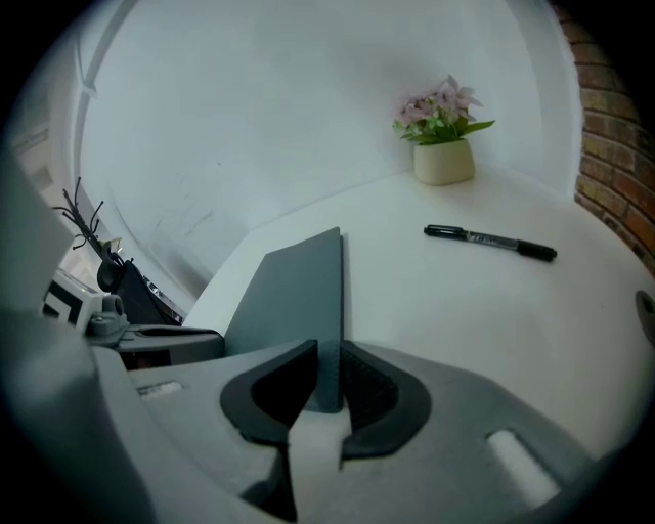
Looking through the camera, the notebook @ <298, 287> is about 17.3 centimetres away.
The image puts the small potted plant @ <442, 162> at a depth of 22.3 centimetres.
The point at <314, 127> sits 33.0 centimetres from the camera.
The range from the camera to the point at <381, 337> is 11.2 centimetres.
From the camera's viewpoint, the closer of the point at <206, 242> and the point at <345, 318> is the point at <345, 318>.
